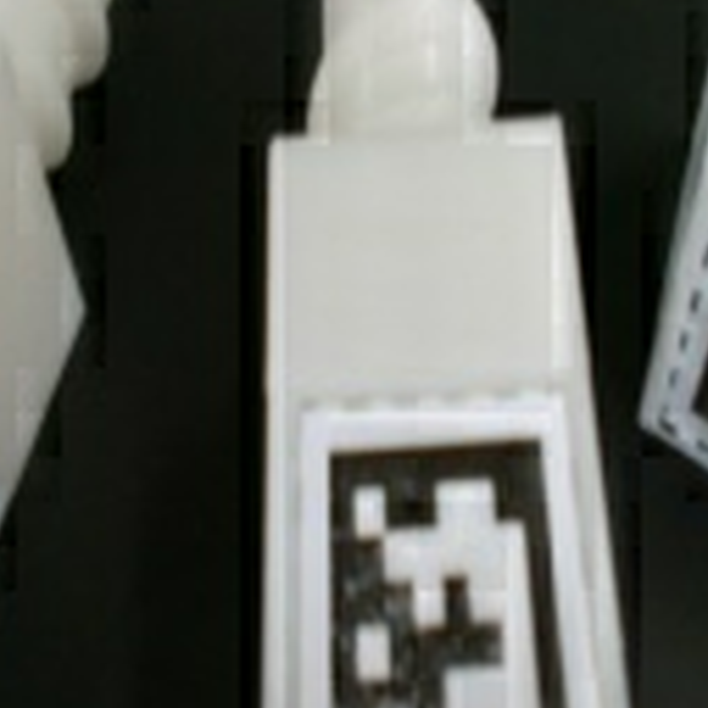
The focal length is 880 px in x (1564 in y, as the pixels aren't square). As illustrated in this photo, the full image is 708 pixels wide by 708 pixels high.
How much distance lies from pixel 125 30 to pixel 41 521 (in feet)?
0.158

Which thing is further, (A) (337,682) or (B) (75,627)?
(B) (75,627)

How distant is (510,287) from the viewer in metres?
0.078

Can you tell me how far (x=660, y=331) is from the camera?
10.8 cm

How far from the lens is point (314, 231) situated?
0.266 ft

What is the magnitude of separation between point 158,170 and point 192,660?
0.044 meters

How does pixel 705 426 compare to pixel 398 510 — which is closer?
pixel 398 510

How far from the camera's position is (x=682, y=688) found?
0.104m

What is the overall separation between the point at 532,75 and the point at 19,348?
0.250 feet

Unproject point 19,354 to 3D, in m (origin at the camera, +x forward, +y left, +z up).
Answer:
(0.111, 0.041, 0.000)

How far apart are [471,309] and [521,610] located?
0.60 inches

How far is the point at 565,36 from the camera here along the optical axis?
0.136 metres

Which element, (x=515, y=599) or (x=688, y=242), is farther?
(x=688, y=242)

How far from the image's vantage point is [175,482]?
0.115 meters

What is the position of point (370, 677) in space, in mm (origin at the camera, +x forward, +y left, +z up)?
(74, -1, -15)

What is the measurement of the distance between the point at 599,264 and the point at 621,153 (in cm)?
1.2

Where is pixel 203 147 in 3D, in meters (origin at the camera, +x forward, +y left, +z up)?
(0.132, 0.022, 0.017)

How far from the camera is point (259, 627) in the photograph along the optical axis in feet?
0.356

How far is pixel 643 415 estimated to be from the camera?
11.3 centimetres

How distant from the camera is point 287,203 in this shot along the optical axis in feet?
0.271
